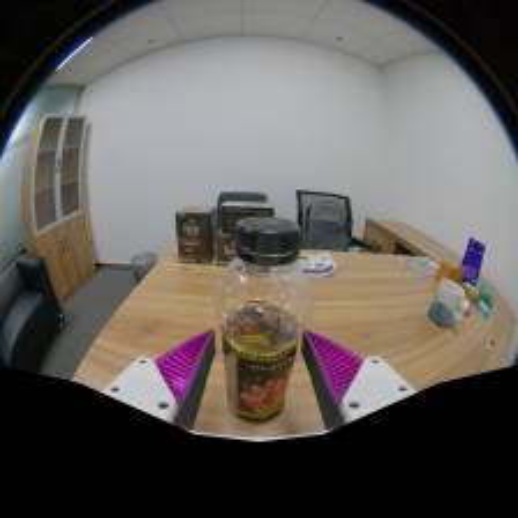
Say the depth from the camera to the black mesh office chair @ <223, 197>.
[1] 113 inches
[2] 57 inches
[2] 57 inches
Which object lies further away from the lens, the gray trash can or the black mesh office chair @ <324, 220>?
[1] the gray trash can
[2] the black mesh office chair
[1] the gray trash can
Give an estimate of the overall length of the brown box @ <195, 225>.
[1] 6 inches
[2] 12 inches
[1] 6 inches
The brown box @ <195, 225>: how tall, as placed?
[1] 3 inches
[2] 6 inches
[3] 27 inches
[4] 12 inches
[2] 6 inches
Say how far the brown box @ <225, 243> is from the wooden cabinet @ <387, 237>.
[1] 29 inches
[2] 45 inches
[2] 45 inches
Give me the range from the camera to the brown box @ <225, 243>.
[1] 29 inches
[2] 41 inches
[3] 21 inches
[3] 21 inches
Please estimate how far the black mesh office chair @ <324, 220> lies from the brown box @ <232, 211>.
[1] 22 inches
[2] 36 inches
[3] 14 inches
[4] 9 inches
[2] 36 inches
